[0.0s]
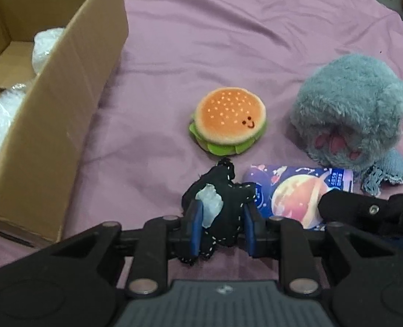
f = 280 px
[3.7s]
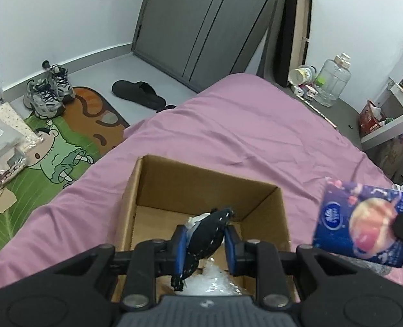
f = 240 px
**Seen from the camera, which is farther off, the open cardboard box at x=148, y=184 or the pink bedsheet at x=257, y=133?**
the pink bedsheet

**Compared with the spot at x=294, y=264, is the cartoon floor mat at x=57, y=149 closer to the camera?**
no

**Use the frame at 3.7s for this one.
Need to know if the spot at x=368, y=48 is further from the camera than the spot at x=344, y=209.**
yes

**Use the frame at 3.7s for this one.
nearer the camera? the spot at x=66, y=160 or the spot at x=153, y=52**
the spot at x=66, y=160

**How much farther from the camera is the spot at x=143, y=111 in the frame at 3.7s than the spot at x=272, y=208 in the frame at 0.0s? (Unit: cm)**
92.1 cm

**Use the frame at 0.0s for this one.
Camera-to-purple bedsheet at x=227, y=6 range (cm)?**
27.9 cm

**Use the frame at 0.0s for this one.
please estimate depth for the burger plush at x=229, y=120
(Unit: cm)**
18.9 cm

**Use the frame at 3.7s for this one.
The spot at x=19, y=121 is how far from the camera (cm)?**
76.5 cm

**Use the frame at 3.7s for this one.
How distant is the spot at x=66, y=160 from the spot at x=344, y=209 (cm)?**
86.6 cm

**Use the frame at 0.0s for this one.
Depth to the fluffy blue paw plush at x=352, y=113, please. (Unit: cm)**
15.3 cm

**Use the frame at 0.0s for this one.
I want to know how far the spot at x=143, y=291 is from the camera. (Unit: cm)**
6.2 cm

